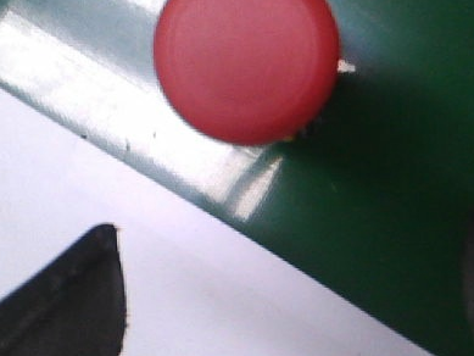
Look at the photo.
> Where is the red button relative to my fingertips, in my own frame? In m, please. Count left and up and forward as positive.
[0.009, 0.046, 0.000]
